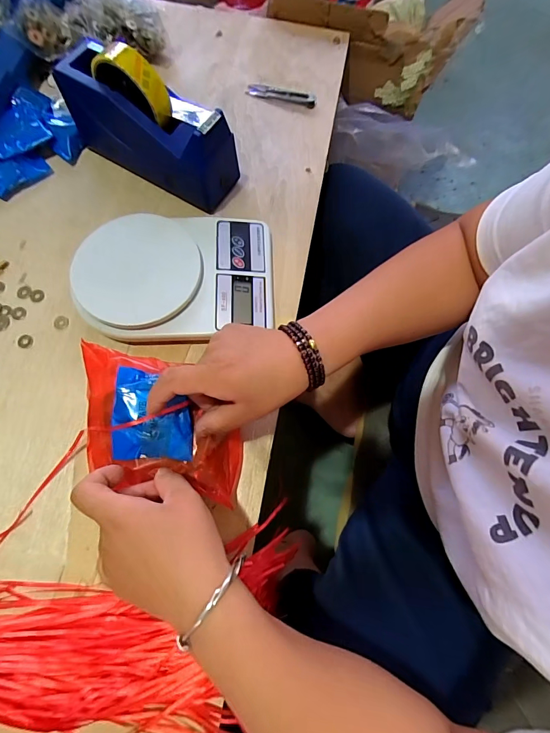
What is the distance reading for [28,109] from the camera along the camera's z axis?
1.562 feet

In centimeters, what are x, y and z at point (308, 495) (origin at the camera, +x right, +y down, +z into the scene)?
(6.7, 25.9, 75.0)

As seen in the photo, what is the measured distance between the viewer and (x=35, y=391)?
1.287ft

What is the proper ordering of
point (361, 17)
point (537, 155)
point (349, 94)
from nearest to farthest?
1. point (361, 17)
2. point (349, 94)
3. point (537, 155)

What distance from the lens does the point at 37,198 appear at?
0.46m

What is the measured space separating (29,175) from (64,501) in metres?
0.40

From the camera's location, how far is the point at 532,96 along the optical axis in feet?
3.75

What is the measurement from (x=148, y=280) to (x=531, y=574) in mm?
396

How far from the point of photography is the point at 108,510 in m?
0.25

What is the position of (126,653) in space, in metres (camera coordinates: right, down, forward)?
(-0.124, 0.238, 0.310)

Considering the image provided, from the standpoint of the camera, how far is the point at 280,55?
0.56 meters

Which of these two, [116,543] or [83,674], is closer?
[116,543]

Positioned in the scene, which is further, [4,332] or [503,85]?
[503,85]

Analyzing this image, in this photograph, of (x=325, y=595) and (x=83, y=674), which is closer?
(x=83, y=674)

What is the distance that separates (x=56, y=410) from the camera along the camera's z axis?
0.39m

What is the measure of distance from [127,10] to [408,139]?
44.2 centimetres

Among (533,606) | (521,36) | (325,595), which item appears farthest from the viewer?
(521,36)

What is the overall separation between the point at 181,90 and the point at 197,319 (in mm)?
378

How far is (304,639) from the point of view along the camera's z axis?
26.6cm

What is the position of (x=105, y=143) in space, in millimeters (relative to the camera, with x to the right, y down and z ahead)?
(-210, -276, 463)

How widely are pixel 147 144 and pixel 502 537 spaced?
0.49 m

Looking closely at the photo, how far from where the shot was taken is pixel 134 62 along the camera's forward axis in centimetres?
37.0

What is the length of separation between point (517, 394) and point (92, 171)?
0.53 meters
